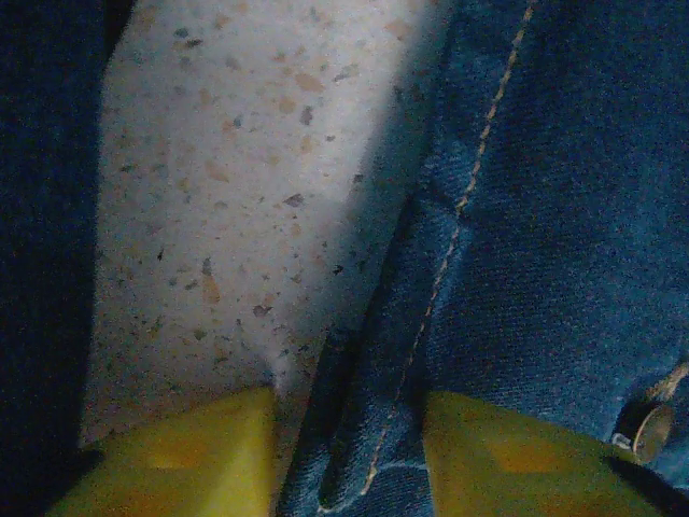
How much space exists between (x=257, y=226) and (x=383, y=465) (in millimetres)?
58

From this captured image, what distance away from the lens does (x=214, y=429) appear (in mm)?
71

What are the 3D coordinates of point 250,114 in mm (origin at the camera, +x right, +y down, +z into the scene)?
(-17, -25, 73)

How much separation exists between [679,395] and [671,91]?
81 millimetres

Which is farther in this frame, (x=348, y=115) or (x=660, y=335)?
(x=660, y=335)

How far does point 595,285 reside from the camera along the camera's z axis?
0.314 feet

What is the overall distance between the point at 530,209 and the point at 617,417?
0.066 meters

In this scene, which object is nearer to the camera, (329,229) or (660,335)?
(329,229)

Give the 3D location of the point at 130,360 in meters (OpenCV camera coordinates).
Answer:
(-0.043, 0.020, 0.083)

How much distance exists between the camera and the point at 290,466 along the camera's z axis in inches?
3.67

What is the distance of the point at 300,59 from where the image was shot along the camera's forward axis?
72mm

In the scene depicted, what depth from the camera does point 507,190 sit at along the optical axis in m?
0.085

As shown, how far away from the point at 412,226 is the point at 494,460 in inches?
1.65

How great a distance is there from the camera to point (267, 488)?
0.279ft

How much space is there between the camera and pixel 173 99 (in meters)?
0.070

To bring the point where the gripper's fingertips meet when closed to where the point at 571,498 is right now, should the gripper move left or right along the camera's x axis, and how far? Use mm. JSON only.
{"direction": "right", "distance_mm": 30}

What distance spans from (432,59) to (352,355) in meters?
0.060

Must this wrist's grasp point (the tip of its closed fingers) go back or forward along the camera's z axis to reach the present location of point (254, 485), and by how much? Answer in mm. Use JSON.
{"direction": "back", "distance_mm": 18}

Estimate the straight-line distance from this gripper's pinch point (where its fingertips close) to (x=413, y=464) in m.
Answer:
0.019

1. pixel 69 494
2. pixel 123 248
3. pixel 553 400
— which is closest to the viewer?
pixel 69 494

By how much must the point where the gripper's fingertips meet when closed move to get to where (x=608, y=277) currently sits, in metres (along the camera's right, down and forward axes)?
(0.060, -0.030, 0.003)

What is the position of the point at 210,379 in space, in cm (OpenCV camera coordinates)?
(-2.8, 2.6, 8.8)

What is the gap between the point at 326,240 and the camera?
8.4cm

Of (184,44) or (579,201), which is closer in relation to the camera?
(184,44)

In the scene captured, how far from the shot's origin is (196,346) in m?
0.085

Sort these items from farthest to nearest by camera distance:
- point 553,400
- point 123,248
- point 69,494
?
point 553,400 > point 123,248 > point 69,494

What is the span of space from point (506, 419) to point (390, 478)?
0.036 meters
